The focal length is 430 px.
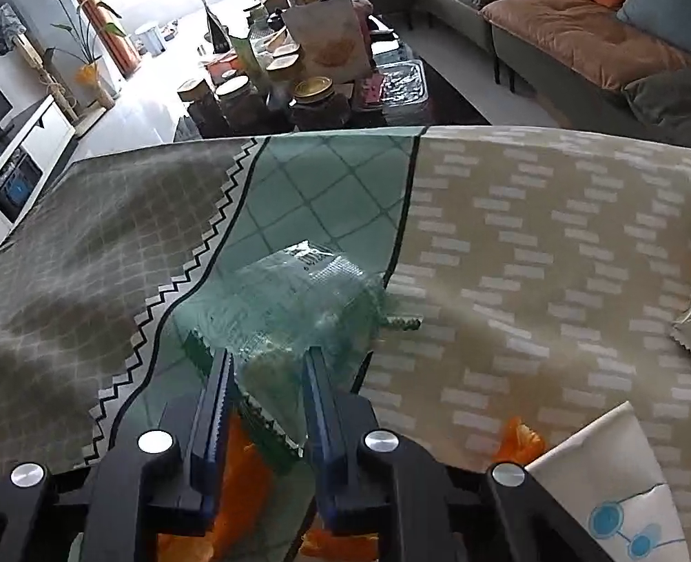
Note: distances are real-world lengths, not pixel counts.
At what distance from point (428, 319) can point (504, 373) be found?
1.34 inches

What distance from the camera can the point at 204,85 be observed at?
85.2 cm

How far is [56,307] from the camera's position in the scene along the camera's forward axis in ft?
0.602

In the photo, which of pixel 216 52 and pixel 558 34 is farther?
pixel 216 52

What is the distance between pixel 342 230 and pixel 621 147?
0.470 ft

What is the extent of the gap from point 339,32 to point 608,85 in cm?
64.5

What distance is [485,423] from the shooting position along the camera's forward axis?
125mm

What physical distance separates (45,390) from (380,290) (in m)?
0.158

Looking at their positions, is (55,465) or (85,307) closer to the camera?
(55,465)

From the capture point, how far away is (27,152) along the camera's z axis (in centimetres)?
175.8

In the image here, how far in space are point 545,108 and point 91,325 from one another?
1509 millimetres

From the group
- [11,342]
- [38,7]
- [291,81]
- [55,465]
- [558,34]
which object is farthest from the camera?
[38,7]

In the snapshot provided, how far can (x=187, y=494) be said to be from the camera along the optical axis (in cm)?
6.4

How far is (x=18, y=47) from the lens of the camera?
187.8cm

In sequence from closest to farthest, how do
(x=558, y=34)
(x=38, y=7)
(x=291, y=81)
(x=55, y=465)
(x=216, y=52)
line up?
(x=55, y=465) < (x=291, y=81) < (x=558, y=34) < (x=216, y=52) < (x=38, y=7)

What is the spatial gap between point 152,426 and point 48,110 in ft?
9.187

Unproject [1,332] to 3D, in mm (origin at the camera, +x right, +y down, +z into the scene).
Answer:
(-185, 32, 175)

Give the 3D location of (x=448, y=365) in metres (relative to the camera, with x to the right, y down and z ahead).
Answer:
(0.036, 0.029, 0.140)

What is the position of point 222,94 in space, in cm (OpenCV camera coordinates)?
(-26.4, -41.7, 85.2)

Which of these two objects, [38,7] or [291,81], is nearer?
[291,81]

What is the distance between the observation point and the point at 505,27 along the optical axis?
109.4cm

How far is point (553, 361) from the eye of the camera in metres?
0.130

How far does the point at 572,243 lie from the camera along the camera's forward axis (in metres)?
0.152
